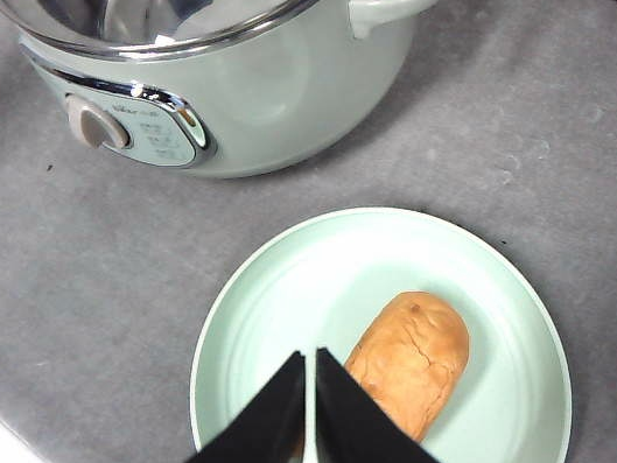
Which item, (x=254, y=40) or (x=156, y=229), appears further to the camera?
(x=156, y=229)

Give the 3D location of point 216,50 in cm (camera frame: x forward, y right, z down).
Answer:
(24.8, -4.3, -8.4)

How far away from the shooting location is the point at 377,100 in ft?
1.12

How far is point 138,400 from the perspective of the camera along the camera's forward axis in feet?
1.07

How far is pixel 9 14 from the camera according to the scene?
27.5cm

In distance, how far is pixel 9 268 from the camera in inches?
14.81

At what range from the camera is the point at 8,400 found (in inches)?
13.32

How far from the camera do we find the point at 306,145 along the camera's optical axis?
0.33m

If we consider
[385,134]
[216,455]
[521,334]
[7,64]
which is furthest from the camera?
[7,64]

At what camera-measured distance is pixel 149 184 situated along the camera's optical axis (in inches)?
15.12

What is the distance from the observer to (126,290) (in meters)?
0.35

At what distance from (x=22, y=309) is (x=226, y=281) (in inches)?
5.68

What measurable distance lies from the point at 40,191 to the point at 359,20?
27.3 centimetres

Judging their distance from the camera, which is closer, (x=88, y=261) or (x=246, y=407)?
(x=246, y=407)

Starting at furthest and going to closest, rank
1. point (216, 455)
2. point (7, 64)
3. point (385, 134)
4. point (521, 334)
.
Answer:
point (7, 64), point (385, 134), point (521, 334), point (216, 455)

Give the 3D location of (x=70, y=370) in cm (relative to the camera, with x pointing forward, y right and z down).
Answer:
(33.9, -15.3, 8.9)

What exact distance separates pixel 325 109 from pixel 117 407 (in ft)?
0.73

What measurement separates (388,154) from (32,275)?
10.33 inches

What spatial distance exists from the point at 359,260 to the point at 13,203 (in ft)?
0.87

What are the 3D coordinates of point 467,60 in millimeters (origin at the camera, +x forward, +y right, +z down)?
(379, 113, -122)

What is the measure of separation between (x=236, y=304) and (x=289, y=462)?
9.17 inches

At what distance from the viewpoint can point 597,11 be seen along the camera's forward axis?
37.6 centimetres

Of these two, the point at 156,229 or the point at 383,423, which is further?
the point at 156,229
